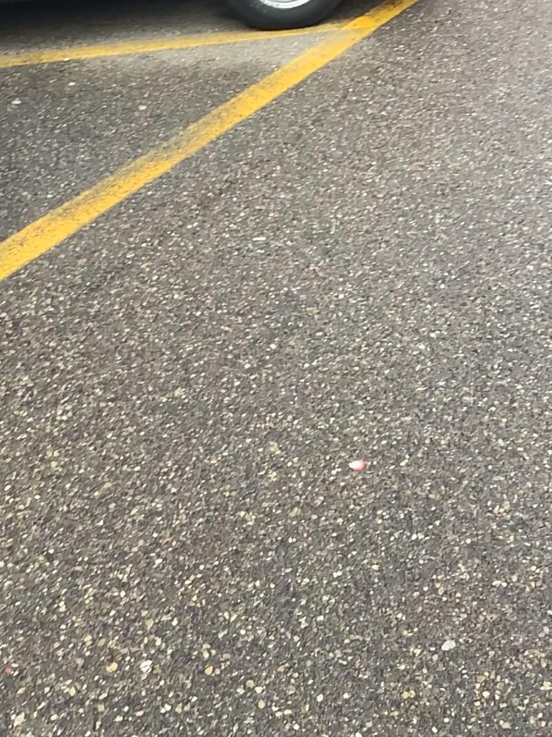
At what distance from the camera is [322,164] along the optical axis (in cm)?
356

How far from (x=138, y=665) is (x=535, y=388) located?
45.2 inches

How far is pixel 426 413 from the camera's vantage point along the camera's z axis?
7.89 feet

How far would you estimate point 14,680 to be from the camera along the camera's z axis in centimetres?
183

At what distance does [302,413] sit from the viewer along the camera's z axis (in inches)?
95.4

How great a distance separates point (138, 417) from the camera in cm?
243

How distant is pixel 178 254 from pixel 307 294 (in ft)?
1.46

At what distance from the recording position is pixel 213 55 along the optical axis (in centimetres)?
449

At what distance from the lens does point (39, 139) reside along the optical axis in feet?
12.5

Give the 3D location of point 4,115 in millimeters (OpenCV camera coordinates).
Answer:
(-1025, -959, 4006)

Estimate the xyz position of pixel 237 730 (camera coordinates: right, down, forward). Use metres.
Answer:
(-0.06, 0.58, 1.73)

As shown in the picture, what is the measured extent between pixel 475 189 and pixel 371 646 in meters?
1.90

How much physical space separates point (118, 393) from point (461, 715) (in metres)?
1.15

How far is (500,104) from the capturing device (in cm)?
393

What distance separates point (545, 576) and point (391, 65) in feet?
9.44

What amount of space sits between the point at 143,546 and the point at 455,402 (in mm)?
806

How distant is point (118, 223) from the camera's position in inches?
128

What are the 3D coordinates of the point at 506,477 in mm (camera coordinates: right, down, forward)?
(484, 229, 2213)
